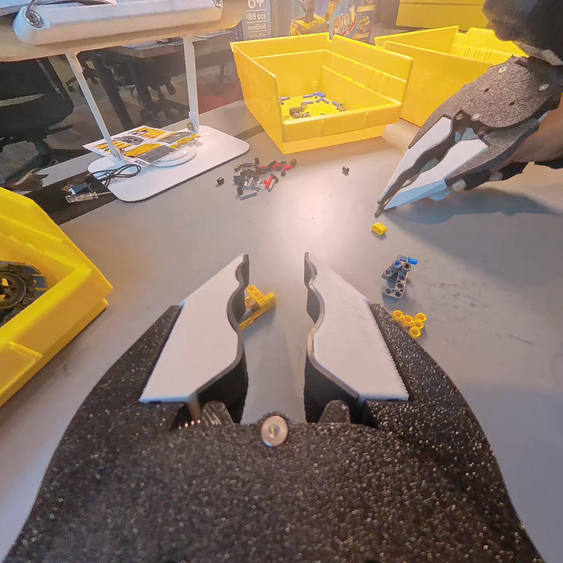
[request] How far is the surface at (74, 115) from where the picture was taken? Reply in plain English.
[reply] The camera sees the surface at (74, 115) at a depth of 247.3 cm.
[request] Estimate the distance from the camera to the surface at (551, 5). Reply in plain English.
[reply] Measured from the camera, the surface at (551, 5) is 15.1 cm away.
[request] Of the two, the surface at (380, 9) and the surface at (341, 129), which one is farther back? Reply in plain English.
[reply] Of the surface at (380, 9) and the surface at (341, 129), the camera is farther from the surface at (380, 9).
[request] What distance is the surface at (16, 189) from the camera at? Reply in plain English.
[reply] As far as I can tell, the surface at (16, 189) is 34.4 cm from the camera.
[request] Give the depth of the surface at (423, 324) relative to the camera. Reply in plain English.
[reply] The range from the camera to the surface at (423, 324) is 19.8 cm.
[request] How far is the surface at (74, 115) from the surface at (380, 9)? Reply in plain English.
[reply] The distance of the surface at (74, 115) from the surface at (380, 9) is about 314.0 cm.
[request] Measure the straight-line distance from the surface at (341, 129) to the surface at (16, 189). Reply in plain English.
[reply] Straight-line distance, the surface at (341, 129) to the surface at (16, 189): 49.1 cm.
